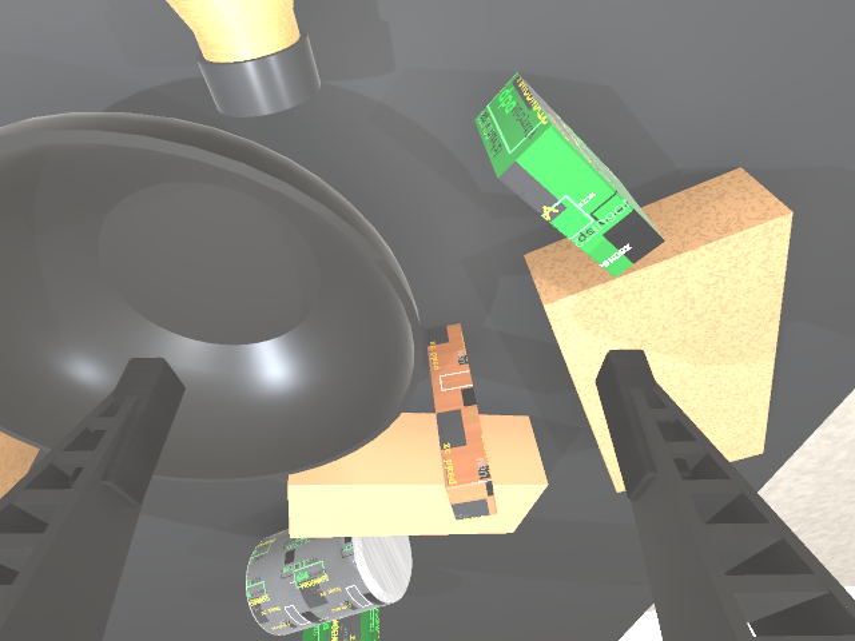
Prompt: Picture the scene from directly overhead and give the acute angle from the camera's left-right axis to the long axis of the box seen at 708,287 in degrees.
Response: 66 deg.

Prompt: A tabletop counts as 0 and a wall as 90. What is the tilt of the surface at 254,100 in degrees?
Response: 2 deg.

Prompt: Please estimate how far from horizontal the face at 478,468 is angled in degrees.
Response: 90 deg.

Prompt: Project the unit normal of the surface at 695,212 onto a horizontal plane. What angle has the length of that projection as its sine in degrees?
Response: 90 deg.

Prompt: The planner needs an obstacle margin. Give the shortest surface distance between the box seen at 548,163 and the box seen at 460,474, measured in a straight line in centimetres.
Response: 8.0 cm.

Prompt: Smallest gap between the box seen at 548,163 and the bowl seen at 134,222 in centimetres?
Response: 4.1 cm.

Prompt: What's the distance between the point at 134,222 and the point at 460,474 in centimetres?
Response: 16.4 cm.

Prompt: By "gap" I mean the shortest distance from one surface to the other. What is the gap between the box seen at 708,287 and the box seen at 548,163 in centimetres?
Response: 1.0 cm.

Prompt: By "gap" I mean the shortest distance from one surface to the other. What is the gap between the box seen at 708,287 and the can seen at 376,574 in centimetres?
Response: 16.6 cm.

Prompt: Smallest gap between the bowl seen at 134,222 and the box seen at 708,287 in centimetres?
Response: 5.4 cm.

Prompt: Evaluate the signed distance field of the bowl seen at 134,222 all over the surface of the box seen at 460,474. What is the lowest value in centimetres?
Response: 1.7 cm.

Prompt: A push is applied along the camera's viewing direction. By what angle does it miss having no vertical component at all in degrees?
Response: 45 deg.

